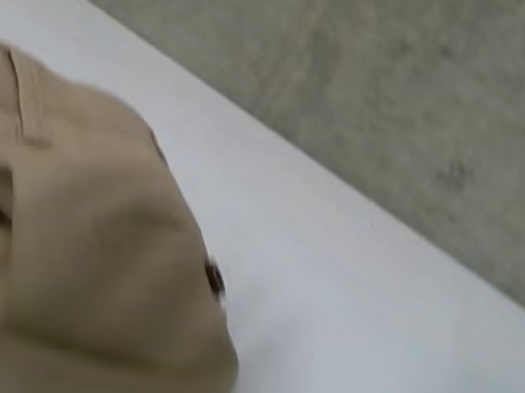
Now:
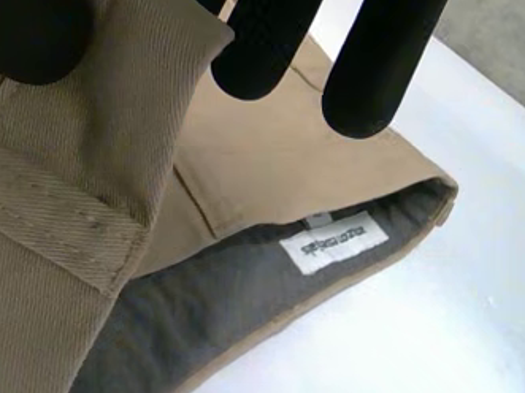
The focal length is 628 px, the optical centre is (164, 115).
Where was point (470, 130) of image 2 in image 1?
out of view
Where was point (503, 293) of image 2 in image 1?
out of view
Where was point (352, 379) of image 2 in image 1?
out of view
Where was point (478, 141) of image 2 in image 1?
out of view
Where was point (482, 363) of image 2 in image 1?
out of view
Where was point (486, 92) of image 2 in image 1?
out of view
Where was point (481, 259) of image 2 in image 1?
out of view
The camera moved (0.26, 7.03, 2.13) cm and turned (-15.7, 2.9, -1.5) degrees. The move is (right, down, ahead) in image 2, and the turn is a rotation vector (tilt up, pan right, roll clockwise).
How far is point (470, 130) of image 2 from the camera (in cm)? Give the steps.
Match in image 1: out of view, so can't triangulate
Estimated depth ≈ 46.8 cm
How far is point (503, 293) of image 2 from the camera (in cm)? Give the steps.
Match in image 1: out of view, so can't triangulate
Estimated depth ≈ 31.2 cm
